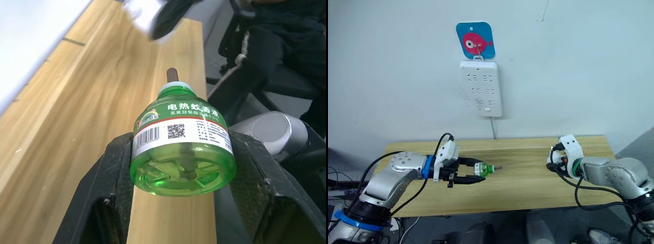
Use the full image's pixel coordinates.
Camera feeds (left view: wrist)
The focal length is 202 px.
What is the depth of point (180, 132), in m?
0.069
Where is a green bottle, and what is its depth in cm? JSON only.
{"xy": [182, 148], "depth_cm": 6.7}
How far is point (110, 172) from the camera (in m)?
0.065
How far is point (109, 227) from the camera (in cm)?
6.2
